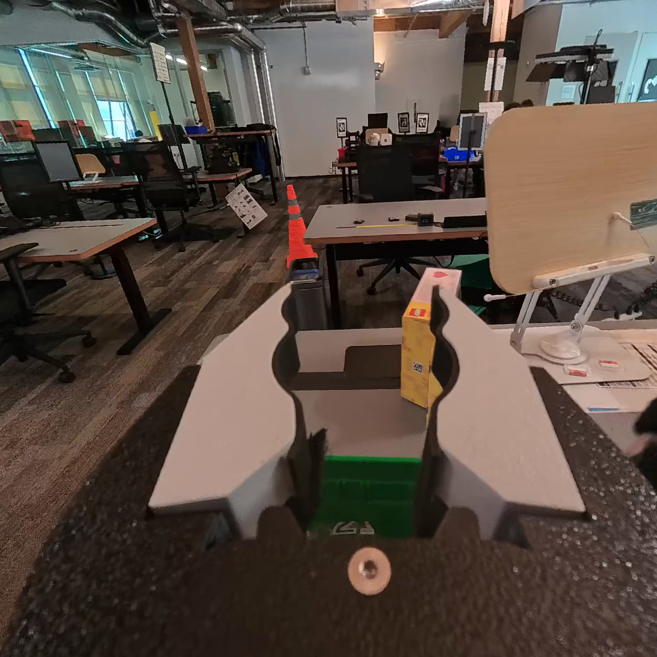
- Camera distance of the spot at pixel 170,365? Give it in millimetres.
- The camera is 2129 millimetres from the spot at pixel 170,365.
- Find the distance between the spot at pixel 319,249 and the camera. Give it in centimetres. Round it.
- 370 centimetres or so.
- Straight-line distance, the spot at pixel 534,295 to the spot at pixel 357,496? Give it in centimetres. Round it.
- I get 40 centimetres.
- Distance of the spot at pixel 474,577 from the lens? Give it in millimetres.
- I'd say 48 millimetres.
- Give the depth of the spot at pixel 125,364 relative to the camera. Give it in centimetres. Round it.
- Estimated at 218 centimetres.
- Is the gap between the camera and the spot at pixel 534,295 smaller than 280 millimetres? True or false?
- false
